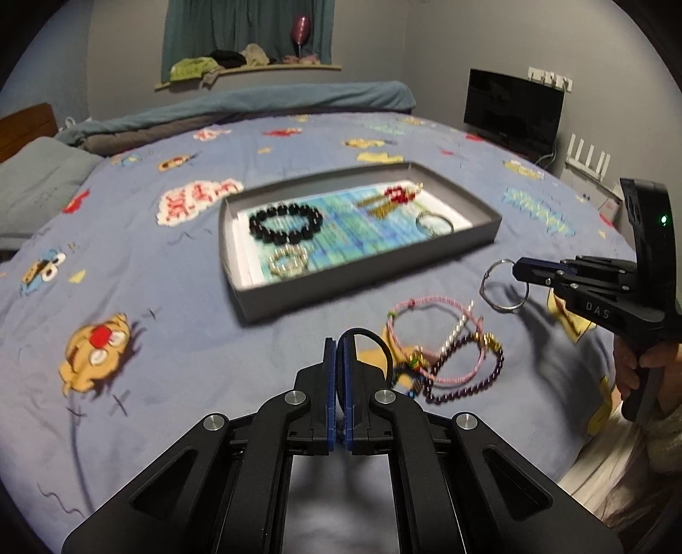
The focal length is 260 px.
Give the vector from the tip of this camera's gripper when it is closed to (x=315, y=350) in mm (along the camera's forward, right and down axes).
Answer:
(48, -17, 13)

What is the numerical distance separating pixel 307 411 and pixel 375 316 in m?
0.135

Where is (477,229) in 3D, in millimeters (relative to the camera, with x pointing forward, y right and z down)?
(247, 144, -55)

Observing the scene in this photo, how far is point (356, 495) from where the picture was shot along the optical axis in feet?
0.367

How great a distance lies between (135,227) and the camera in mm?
296

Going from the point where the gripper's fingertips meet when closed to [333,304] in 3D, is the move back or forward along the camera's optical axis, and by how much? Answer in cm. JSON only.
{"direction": "forward", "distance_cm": 7.8}

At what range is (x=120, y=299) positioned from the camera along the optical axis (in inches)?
7.90

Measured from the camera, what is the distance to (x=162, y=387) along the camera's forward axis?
0.139 meters

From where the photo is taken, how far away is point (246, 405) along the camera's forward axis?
14.3cm

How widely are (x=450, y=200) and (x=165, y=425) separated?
39.7 centimetres

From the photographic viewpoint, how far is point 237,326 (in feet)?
0.634

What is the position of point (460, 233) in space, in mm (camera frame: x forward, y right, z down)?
(238, 118, -47)

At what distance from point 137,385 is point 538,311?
0.349 meters

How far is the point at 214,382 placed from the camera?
0.151m

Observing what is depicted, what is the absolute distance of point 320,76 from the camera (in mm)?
1811

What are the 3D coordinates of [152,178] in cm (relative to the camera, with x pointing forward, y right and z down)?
(45.1, -42.9, -23.4)

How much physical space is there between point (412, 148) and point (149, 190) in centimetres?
61.6

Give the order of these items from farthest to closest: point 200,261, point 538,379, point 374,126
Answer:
point 374,126 > point 200,261 > point 538,379

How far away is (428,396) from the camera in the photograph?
0.522ft

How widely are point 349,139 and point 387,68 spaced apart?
218.2 cm

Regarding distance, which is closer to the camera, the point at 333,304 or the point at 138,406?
the point at 138,406

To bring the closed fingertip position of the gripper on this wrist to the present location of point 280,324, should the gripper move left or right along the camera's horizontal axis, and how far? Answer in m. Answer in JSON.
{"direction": "left", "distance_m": 0.046}

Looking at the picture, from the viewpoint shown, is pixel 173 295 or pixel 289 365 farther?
pixel 173 295

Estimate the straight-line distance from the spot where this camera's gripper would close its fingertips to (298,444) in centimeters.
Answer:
7.1

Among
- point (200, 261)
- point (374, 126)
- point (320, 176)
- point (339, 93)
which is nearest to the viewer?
point (200, 261)

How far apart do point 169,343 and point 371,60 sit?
2.735 metres

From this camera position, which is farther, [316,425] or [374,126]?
[374,126]
